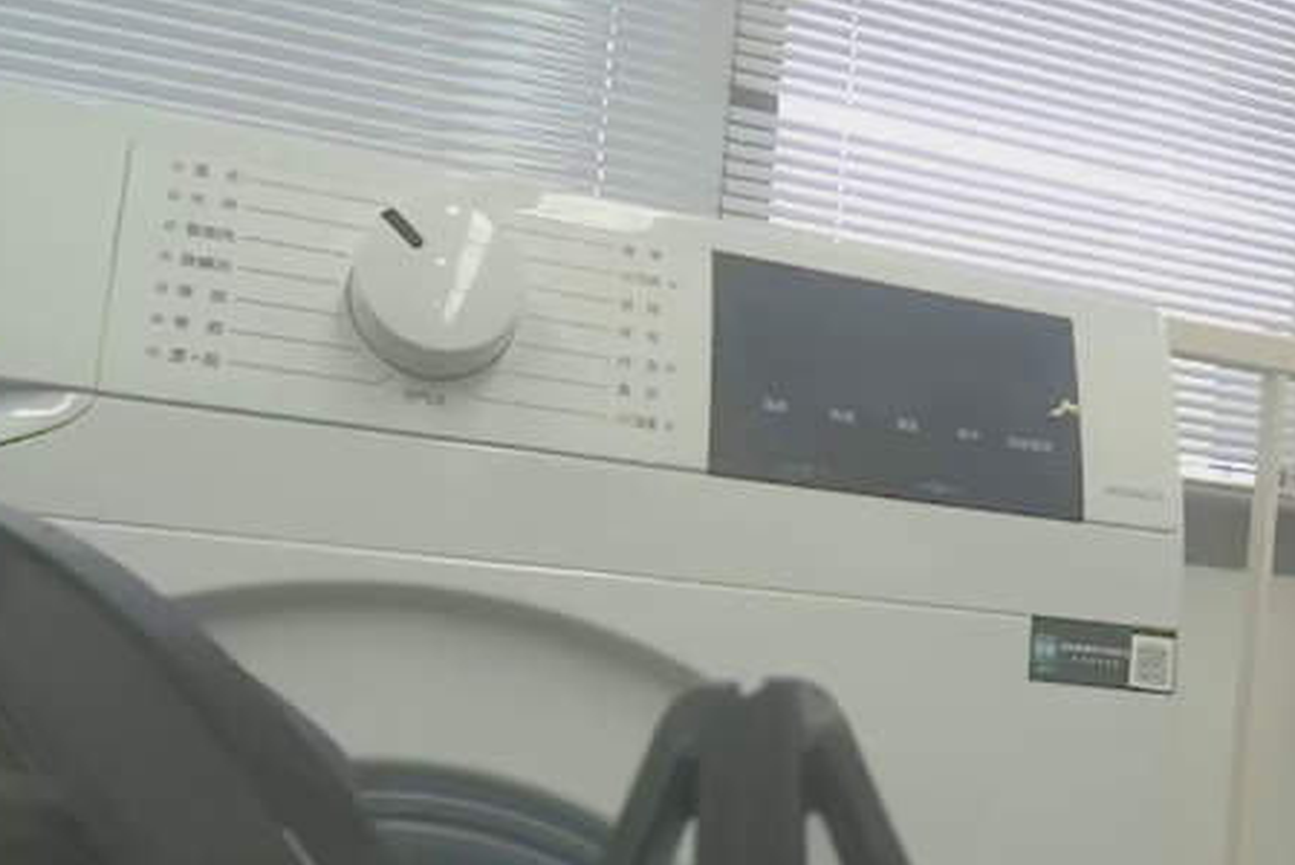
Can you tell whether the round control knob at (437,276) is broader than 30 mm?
Yes.
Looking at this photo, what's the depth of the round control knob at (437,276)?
Approx. 43.2 cm.
